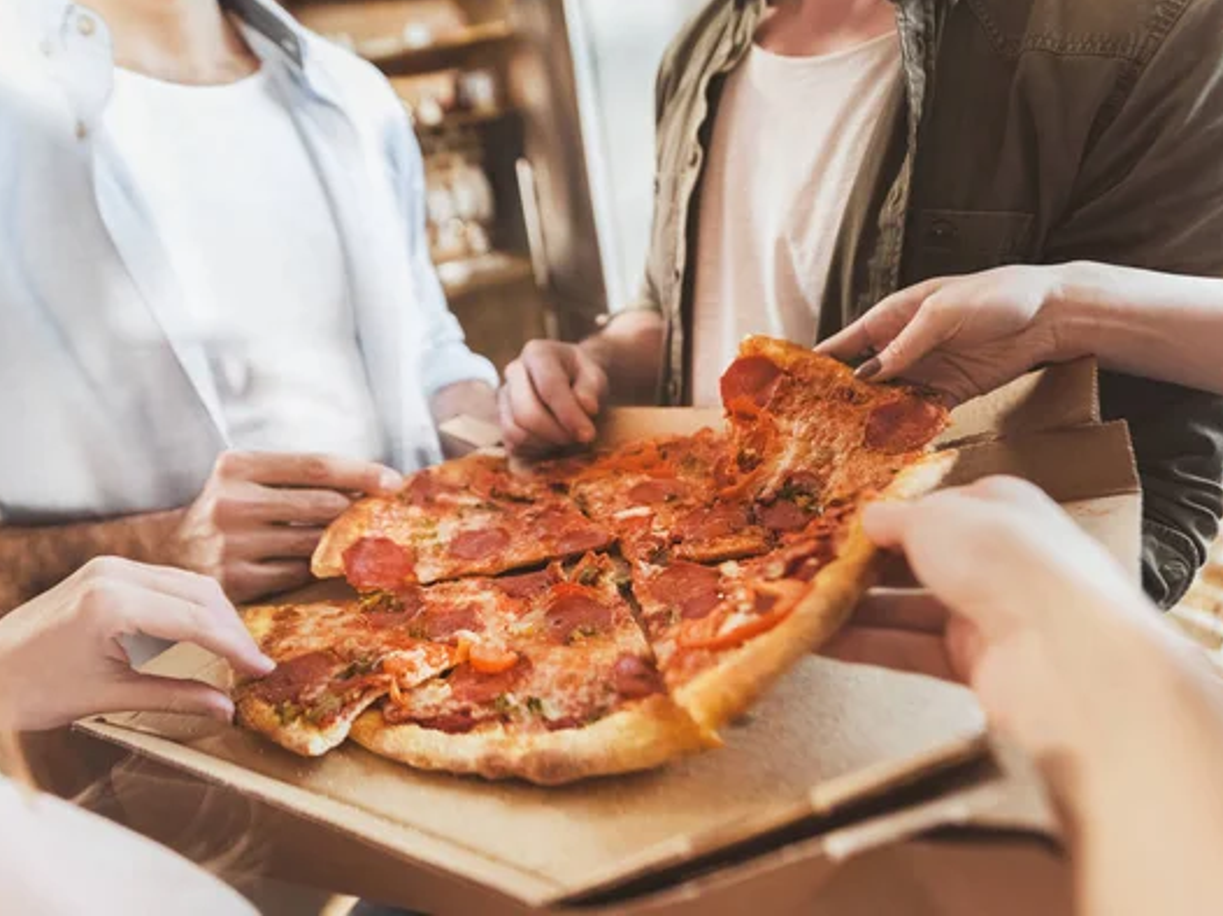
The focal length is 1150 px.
Prompt: How far are the spot at pixel (89, 235) and the white t-shirt seen at (254, 261) from each other?
[1] 0.131 metres
[2] 0.224 metres
Response: 1

Prompt: How far are the spot at pixel (824, 31) and the spot at pixel (1177, 563) from each other?
[1] 0.248 metres
[2] 0.120 metres
[3] 0.513 metres
[4] 1.062 metres
Response: 3

Prompt: Depth to the white t-shirt seen at (254, 261), please.
[1] 8.136 metres
[2] 0.942 metres
[3] 1.933 metres
[4] 3.966 metres
Response: 2

Prompt: Less than 1.4 metres between the lens and the spot at pixel (89, 235)?
[1] Yes
[2] No
Response: 1

Prompt: Which is nearer in depth, the spot at pixel (824, 31) or the spot at pixel (1035, 338)?
[1] the spot at pixel (824, 31)
[2] the spot at pixel (1035, 338)
Response: 2

Prompt: Find the distance between the spot at pixel (1177, 563) and the camera.
[1] 0.263 metres
[2] 0.872 metres
[3] 0.479 metres
[4] 1.588 metres
Response: 2

